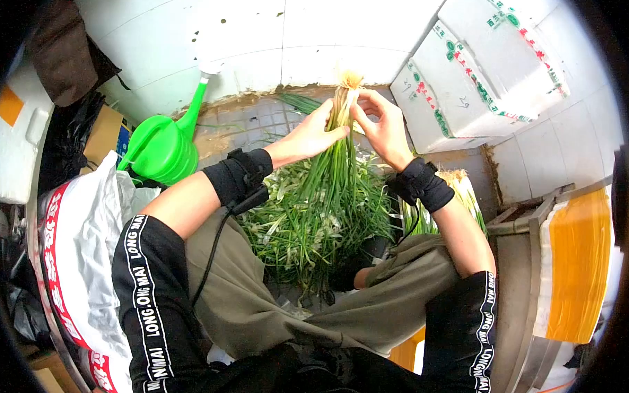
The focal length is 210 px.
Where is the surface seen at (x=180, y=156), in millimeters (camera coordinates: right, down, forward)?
(-474, -143, 638)

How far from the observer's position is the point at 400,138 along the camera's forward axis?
310 mm

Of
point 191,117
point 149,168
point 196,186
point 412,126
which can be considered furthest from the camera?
point 412,126

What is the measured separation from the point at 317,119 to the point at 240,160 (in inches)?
5.56

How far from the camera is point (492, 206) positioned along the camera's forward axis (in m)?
1.045

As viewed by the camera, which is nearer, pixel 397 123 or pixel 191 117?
pixel 397 123

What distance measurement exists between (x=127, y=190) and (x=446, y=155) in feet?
4.804

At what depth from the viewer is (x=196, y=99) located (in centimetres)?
59.9

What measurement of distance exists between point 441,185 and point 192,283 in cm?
40.2

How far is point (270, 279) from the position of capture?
74.4cm

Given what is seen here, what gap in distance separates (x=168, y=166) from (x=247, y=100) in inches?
18.86

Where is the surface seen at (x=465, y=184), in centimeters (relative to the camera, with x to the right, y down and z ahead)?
(59.7, -4.8, 67.9)

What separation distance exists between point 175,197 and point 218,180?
0.063 metres

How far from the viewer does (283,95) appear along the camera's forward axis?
2.984ft

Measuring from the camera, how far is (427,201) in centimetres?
30.6

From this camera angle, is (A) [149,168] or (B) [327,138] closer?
(B) [327,138]

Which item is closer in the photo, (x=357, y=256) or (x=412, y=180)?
(x=412, y=180)

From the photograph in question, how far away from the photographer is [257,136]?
2.868 ft

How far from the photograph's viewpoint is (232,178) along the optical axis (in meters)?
0.267

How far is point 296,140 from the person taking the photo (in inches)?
12.47

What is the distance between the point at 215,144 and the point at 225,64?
35.0cm

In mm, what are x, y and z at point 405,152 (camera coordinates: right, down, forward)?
(146, -70, 312)

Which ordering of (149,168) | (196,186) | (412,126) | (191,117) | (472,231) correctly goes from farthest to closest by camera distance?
1. (412,126)
2. (191,117)
3. (149,168)
4. (472,231)
5. (196,186)
